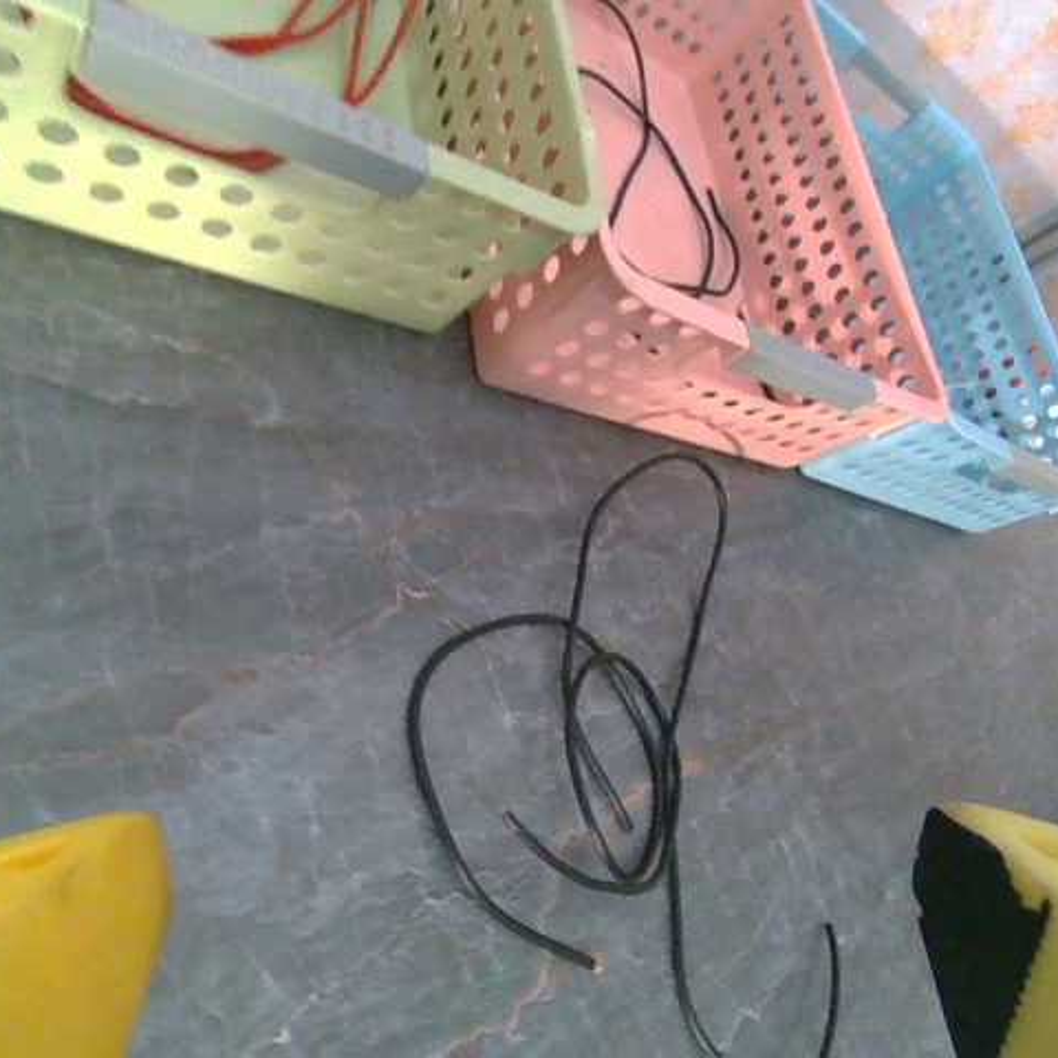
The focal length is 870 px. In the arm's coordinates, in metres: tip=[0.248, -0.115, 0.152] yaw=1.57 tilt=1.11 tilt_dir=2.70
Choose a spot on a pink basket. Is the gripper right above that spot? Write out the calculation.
Pink basket: pixel (589, 336)
Going straight down, the gripper lands at: (127, 922)
Error right in the image: about 0.097 m
Error up in the image: about 0.183 m
Image right, in the arm's axes = (cos(yaw), sin(yaw)) = (cos(1.57), sin(1.57)) = (0.001, 1.000)
Image up, in the arm's axes = (-sin(yaw), cos(yaw)) = (-1.000, 0.001)
Move = error right * image right + error up * image up = 0.097 * (0.001, 1.000) + 0.183 * (-1.000, 0.001) = (-0.183, 0.097) m
Goal = tip + move = (0.248, -0.115) + (-0.183, 0.097) = (0.065, -0.018) m
Length of the move = sqrt((-0.183)^2 + 0.097^2) = 0.207 m
Lined up (within 0.02 m)? 0.207 >= 0.02, so no
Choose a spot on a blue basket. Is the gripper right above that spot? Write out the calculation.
Blue basket: pixel (1015, 452)
Going straight down, the gripper lands at: (127, 922)
Error right in the image: about 0.344 m
Error up in the image: about 0.218 m
Image right, in the arm's axes = (cos(yaw), sin(yaw)) = (cos(1.57), sin(1.57)) = (0.001, 1.000)
Image up, in the arm's axes = (-sin(yaw), cos(yaw)) = (-1.000, 0.001)
Move = error right * image right + error up * image up = 0.344 * (0.001, 1.000) + 0.218 * (-1.000, 0.001) = (-0.218, 0.344) m
Goal = tip + move = (0.248, -0.115) + (-0.218, 0.344) = (0.030, 0.229) m
Length of the move = sqrt((-0.218)^2 + 0.344^2) = 0.407 m
Lined up (within 0.02 m)? 0.407 >= 0.02, so no
